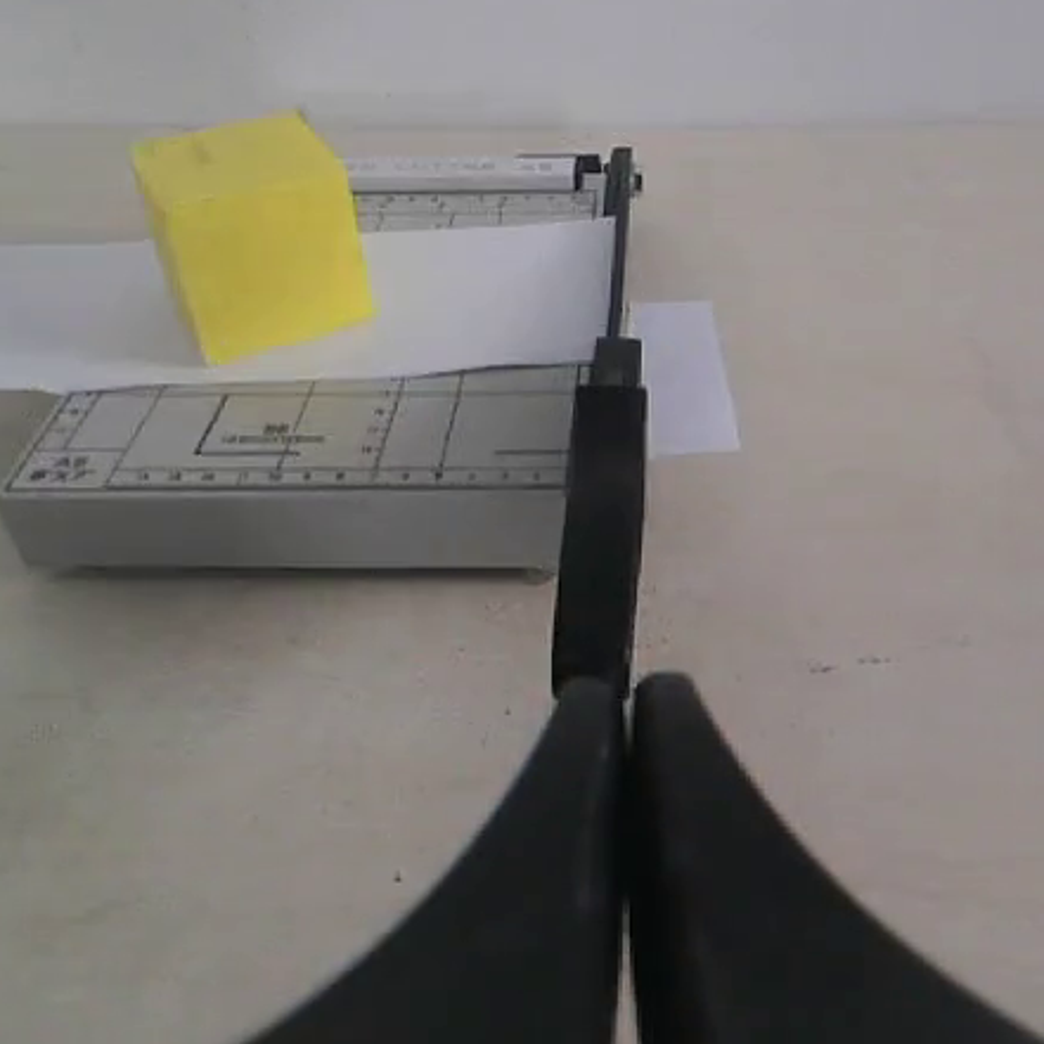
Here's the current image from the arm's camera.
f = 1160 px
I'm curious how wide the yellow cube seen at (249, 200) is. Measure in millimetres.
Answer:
about 62 millimetres
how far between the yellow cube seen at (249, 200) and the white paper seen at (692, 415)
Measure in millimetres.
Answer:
about 172 millimetres
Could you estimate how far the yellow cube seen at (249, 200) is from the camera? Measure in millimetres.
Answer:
about 381 millimetres
